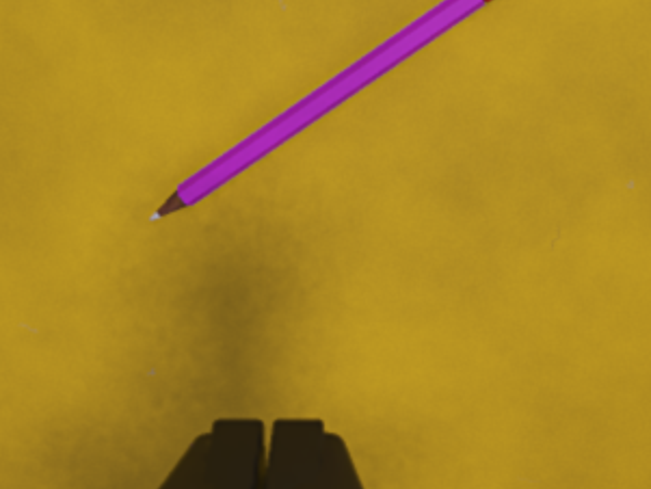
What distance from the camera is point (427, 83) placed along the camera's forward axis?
0.854 ft

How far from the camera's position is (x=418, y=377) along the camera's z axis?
0.980ft

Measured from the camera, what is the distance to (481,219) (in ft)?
0.904

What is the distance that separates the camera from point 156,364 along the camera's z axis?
0.306 meters

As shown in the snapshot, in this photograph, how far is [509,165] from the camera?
26.8cm

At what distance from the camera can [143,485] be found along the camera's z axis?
1.067 feet

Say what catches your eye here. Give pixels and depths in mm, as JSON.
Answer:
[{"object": "pencil", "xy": [344, 85], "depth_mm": 256}]
